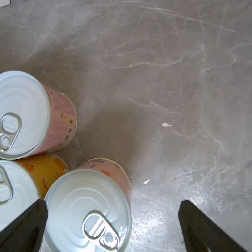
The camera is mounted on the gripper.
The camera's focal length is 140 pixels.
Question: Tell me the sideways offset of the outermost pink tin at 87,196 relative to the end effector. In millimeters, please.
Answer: left 19 mm

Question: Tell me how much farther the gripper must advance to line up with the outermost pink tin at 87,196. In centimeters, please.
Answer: 1.7 cm

